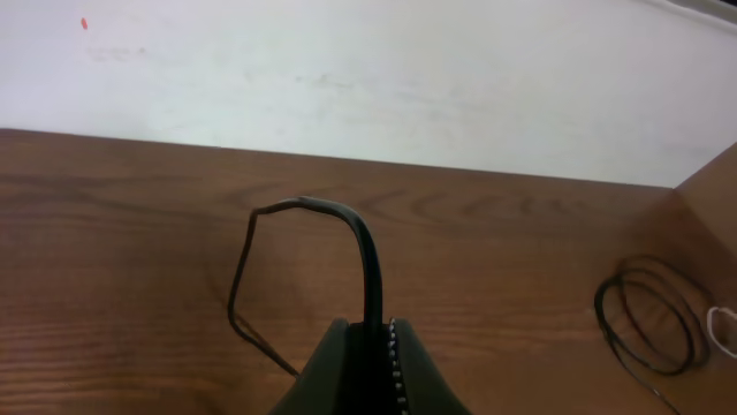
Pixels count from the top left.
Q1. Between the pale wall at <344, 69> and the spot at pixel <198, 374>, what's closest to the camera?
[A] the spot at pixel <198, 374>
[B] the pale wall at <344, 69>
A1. A

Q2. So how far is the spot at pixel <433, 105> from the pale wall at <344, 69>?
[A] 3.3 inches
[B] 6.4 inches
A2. B

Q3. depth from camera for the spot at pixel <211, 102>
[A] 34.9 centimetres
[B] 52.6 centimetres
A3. B

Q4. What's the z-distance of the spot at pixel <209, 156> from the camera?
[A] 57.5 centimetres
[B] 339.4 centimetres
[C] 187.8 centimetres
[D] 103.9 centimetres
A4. A

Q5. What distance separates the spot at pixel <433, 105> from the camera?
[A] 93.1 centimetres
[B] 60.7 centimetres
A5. B

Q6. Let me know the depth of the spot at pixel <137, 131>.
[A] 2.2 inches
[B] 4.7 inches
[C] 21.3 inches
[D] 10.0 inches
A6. C

